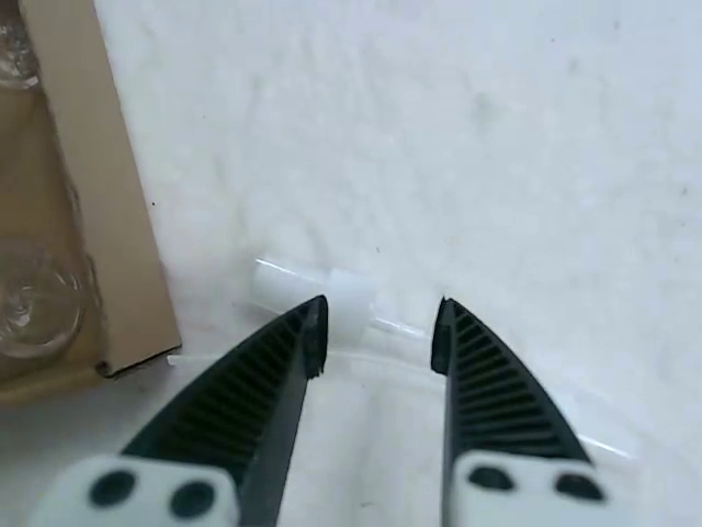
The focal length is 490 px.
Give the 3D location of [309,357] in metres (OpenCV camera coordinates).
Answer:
(-0.013, 0.024, 0.128)

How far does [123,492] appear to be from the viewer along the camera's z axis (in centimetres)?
7.1

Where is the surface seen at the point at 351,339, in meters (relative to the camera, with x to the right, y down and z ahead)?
(-0.003, 0.027, 0.178)

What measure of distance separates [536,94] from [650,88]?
1.63 inches

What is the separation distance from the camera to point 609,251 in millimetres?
178

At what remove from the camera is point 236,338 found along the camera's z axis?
7.10 inches

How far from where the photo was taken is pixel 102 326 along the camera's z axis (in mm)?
135

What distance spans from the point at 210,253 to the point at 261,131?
49 mm

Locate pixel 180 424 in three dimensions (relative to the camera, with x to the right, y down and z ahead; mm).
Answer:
(-32, 29, 89)

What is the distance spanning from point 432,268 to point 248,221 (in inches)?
2.75

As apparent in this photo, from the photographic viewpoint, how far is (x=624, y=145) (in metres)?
0.180

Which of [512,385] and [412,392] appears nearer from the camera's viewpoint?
[512,385]

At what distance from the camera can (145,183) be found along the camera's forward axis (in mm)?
184

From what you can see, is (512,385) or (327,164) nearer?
(512,385)

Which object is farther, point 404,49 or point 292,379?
point 404,49

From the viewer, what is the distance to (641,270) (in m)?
0.177

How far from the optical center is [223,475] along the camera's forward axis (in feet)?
0.242

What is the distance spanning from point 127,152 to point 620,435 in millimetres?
202

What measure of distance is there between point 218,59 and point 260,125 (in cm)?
3.0

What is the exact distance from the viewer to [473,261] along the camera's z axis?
17.9 centimetres

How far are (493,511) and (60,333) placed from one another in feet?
0.535
